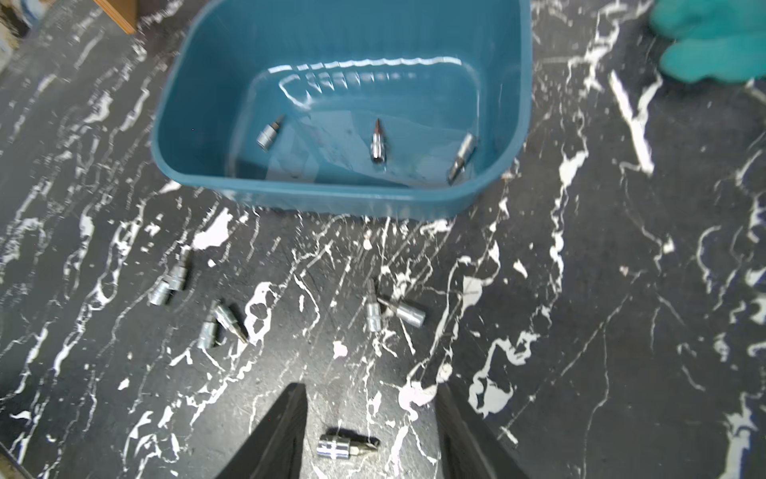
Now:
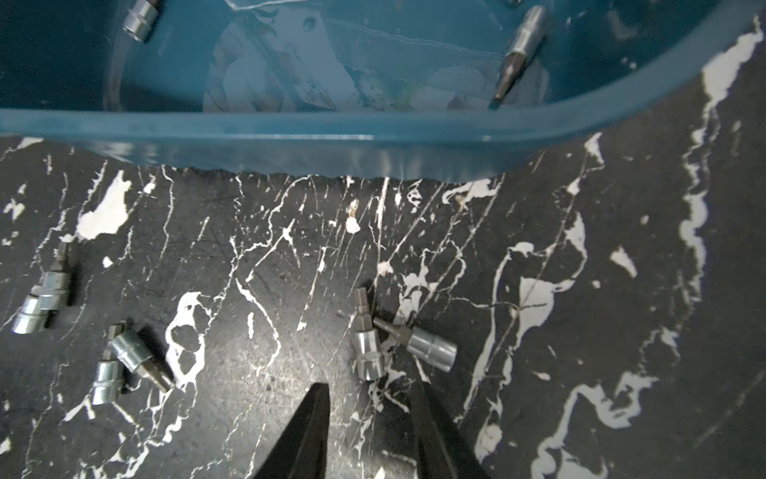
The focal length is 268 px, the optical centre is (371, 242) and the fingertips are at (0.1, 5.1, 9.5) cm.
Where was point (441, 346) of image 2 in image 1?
[415, 312]
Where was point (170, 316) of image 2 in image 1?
[249, 297]
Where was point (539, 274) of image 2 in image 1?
[474, 274]
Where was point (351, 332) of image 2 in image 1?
[364, 305]
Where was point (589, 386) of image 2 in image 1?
[502, 339]
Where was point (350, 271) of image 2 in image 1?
[365, 271]
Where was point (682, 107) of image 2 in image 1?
[549, 187]
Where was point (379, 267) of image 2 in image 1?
[382, 269]
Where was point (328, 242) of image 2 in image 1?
[352, 254]
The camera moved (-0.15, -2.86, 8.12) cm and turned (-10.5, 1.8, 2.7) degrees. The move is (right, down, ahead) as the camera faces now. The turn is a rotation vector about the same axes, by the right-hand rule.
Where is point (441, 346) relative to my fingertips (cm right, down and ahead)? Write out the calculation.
In image 1: (415, 312)
Lens distortion: small
Without the rotation = (415, 312) rotated by (10.5, -1.8, -2.7) degrees = (407, 259)
Shift in y = 259 − 346 = -87 px
Pixels from centre = 259 − 242 = 17 px
Depth = (focal length × move down − pixels from centre × move ahead) ÷ shift = (268 × (-2.86) − 17 × 8.12) ÷ (-87) = (-766.48 − 138.04) ÷ (-87) = -904.52 ÷ (-87) = 10.4 cm
Right of the camera ≈ 2.7 cm
Down from the camera ≈ 3.8 cm
Offset = (right, down, depth) − fingertips = (2.7, 3.8, 10.4) − (0.1, 5.1, 9.5) = (2.6, -1.3, 0.9) cm
Between the fingers? maybe
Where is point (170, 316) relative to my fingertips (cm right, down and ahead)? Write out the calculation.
In image 1: (249, 297)
Lens distortion: small
Without the rotation = (249, 297) rotated by (10.5, -1.8, -2.7) degrees = (243, 253)
Shift in x = 243 − 170 = 73 px
Pixels from centre = 243 − 371 = -128 px
Depth = (focal length × move right − pixels from centre × move ahead) ÷ shift = (268 × (-0.15) − (-128) × 8.12) ÷ 73 = (-40.2 − (-1039.36)) ÷ 73 = 999.16 ÷ 73 = 13.7 cm
Right of the camera ≈ -10.3 cm
Down from the camera ≈ 3.5 cm
Offset = (right, down, depth) − fingertips = (-10.3, 3.5, 13.7) − (0.1, 5.1, 9.5) = (-10.4, -1.6, 4.2) cm
Between the fingers? no
